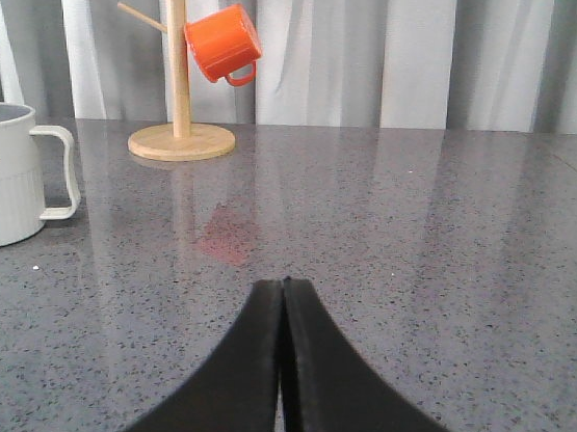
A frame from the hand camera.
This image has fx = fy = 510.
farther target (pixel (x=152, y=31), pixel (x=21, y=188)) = pixel (x=152, y=31)
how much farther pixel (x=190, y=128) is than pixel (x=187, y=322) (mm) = 325
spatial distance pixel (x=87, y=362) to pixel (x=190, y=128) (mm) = 408
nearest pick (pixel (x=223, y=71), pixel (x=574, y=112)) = pixel (x=223, y=71)
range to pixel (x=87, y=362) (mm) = 284
